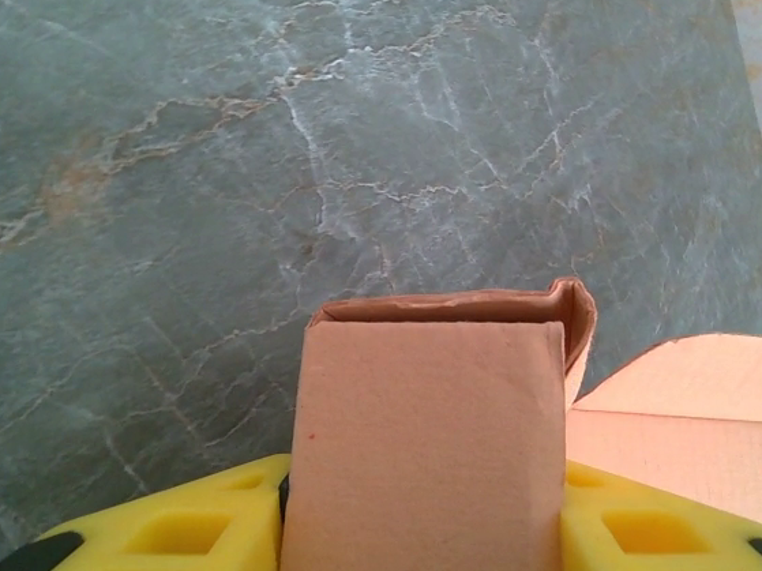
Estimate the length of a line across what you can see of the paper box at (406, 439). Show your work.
True size ≈ 3.7 cm
Edges: (296, 428), (563, 456)
Size in the image = sqrt((563 - 296)^2 + (456 - 428)^2) = 268 px
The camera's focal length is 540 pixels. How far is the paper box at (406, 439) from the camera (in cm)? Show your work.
Distance = focal length * true size / size in the image = 540 * 3.7 / 268 = 7.5 cm
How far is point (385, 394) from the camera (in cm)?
7.5
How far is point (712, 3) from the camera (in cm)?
44.4
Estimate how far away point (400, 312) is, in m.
0.083
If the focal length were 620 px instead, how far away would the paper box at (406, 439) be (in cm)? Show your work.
Distance = focal length * true size / size in the image = 620 * 3.7 / 268 = 8.6 cm
